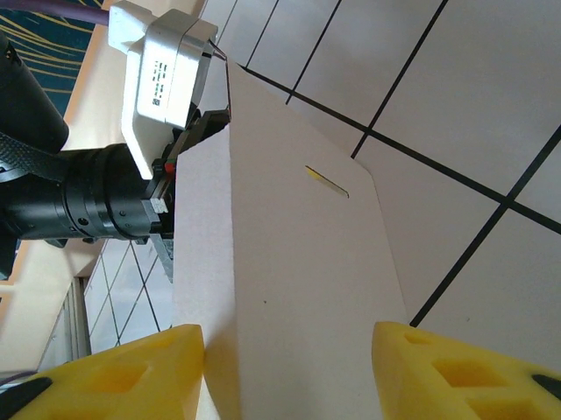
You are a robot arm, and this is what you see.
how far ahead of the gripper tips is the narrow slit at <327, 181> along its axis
9.1 cm.
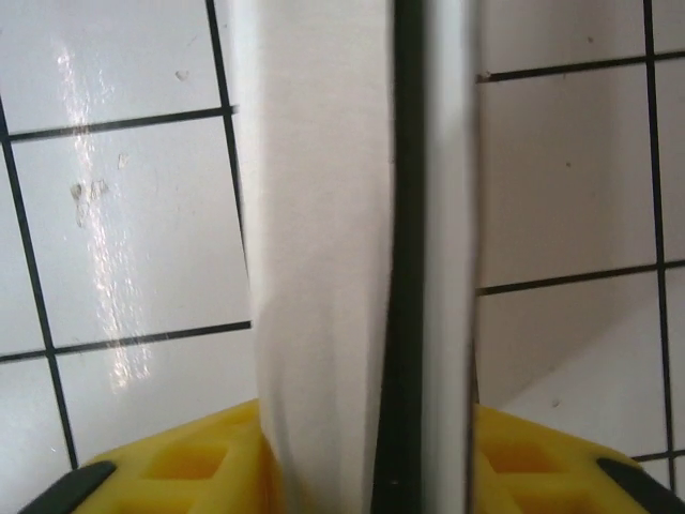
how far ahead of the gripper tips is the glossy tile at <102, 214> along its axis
11.5 cm.
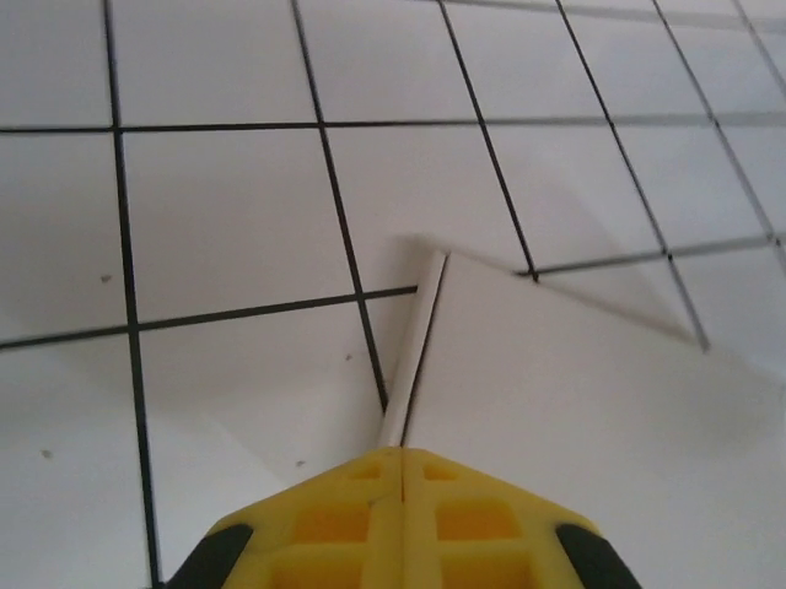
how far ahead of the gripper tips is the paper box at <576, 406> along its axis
13.1 cm.
